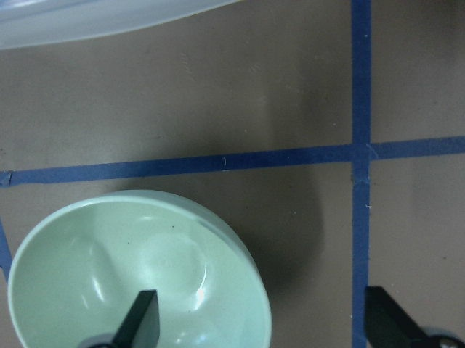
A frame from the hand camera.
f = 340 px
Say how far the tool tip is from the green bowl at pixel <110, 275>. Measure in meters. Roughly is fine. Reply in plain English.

0.11 meters in a straight line.

